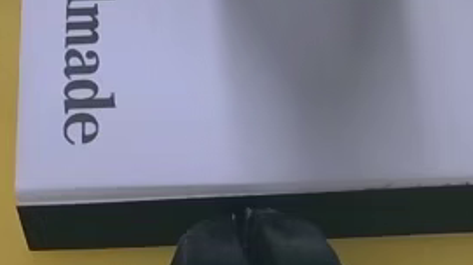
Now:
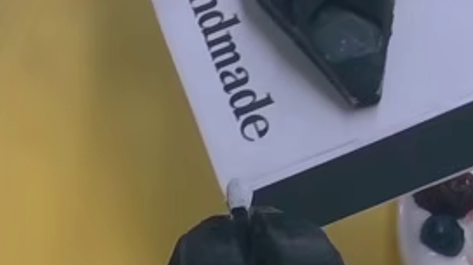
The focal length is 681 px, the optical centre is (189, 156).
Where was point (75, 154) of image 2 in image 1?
hidden
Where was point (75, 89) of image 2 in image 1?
hidden
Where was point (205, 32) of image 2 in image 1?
moved
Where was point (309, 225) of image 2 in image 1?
on the gripper
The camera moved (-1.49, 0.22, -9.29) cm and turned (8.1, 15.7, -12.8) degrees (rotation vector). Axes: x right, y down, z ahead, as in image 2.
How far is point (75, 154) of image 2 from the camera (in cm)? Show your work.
Match in image 1: hidden, so can't triangulate
Depth by eye ≈ 20.7 cm
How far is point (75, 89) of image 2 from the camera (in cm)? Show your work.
Match in image 1: hidden, so can't triangulate
Depth by eye ≈ 22.3 cm
